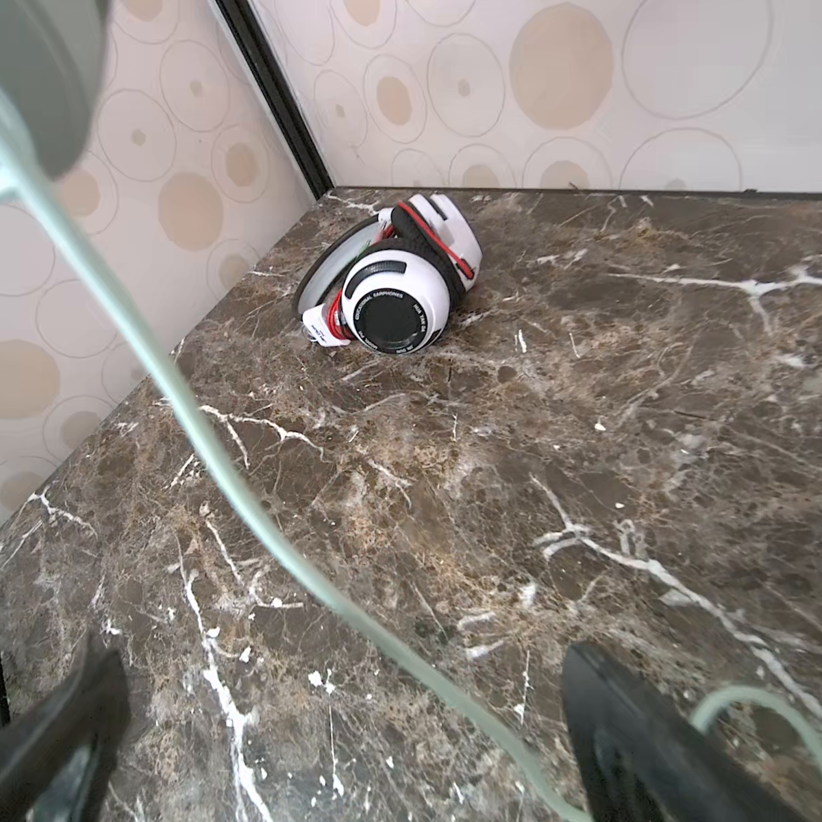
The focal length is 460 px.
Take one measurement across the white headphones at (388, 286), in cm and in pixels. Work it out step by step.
True span ≈ 18.2 cm
Edge pixels: (311, 338), (472, 231)
Span in pixels = √((472 - 311)² + (338 - 231)²) = 193 px
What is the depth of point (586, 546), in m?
0.280
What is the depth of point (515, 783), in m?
0.231
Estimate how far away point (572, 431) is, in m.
0.327
